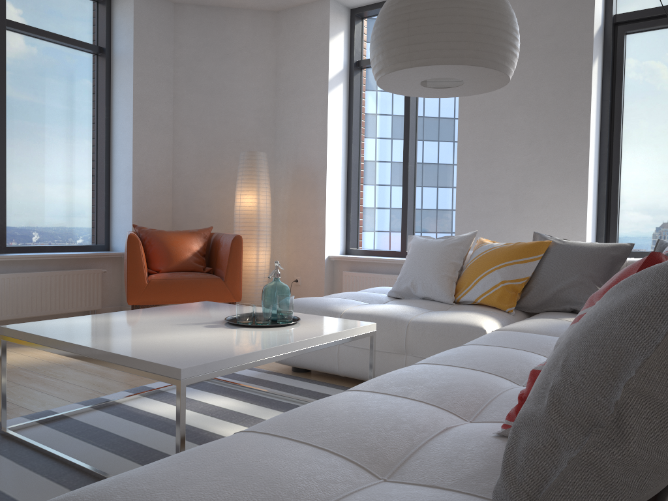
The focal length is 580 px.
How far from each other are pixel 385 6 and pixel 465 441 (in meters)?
1.73

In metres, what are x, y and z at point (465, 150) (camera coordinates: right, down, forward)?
(1.05, -0.80, 4.63)

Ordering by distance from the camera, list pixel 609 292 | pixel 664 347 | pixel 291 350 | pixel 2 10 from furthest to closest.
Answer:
1. pixel 2 10
2. pixel 291 350
3. pixel 609 292
4. pixel 664 347

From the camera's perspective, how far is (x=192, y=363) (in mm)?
1735

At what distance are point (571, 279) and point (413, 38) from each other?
5.37 feet

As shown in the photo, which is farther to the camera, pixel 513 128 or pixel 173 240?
pixel 173 240

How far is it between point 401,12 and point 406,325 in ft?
4.85

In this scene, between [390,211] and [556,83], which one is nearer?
[556,83]

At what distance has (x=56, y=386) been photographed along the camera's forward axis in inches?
120

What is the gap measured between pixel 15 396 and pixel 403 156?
3684mm

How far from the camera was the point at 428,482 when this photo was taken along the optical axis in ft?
3.38

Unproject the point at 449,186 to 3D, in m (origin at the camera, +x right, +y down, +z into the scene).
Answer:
(1.04, -0.58, 5.22)

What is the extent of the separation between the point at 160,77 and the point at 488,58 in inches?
162

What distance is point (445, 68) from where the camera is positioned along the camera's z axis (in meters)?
2.15

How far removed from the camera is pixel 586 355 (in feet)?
2.40

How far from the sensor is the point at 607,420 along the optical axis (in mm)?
686

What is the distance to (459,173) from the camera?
15.3ft

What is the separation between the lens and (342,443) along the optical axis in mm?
1172

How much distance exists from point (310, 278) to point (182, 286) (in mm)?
1462

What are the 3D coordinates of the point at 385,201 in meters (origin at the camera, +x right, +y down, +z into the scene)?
(0.50, -0.48, 5.61)

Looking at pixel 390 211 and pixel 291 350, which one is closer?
pixel 291 350

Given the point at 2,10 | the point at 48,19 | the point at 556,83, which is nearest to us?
the point at 556,83

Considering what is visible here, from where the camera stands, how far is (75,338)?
208cm
